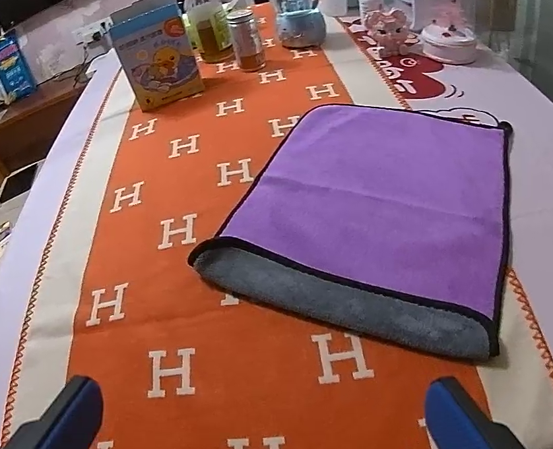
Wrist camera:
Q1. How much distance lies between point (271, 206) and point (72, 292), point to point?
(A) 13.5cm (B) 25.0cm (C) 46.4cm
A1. B

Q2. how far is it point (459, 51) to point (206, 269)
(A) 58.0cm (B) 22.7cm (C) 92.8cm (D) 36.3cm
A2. A

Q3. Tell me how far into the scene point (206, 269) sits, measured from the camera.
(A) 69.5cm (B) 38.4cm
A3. B

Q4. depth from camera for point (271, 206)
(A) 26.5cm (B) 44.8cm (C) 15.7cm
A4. B

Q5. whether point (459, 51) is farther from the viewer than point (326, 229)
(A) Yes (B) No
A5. A

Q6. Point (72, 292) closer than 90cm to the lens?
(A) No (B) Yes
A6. B

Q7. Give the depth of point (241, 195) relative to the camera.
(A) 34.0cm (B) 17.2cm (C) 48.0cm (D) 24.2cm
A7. C

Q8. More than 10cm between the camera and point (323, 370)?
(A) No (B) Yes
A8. B

